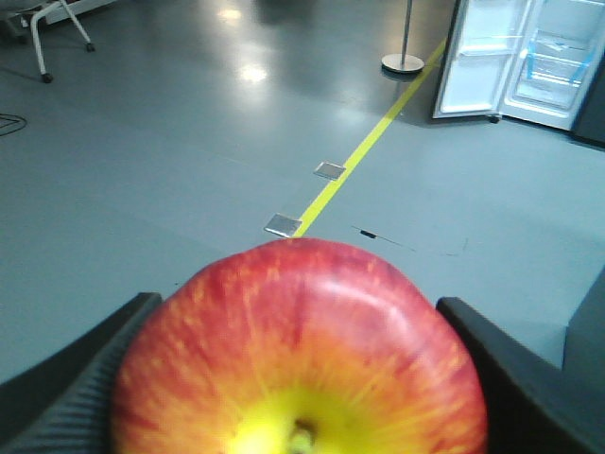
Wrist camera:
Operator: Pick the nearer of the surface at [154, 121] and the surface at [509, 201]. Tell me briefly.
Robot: Should be the surface at [509, 201].
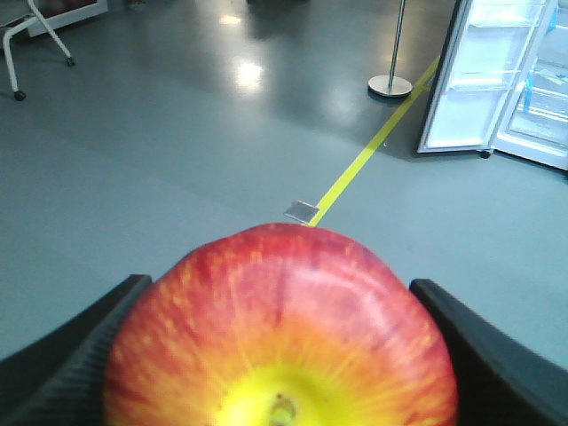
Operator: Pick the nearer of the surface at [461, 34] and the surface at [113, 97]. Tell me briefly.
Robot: Should be the surface at [461, 34].
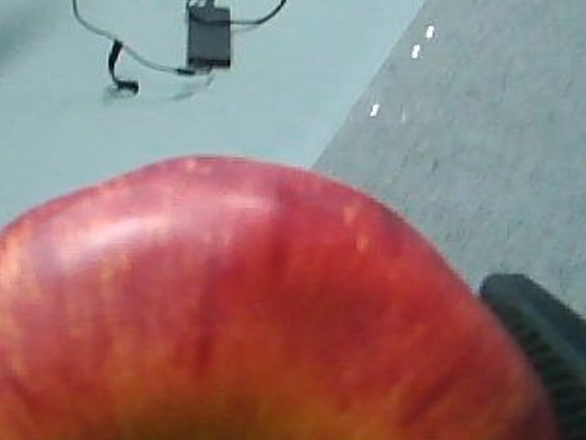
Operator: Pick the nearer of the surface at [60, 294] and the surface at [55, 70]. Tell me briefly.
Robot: Should be the surface at [60, 294].
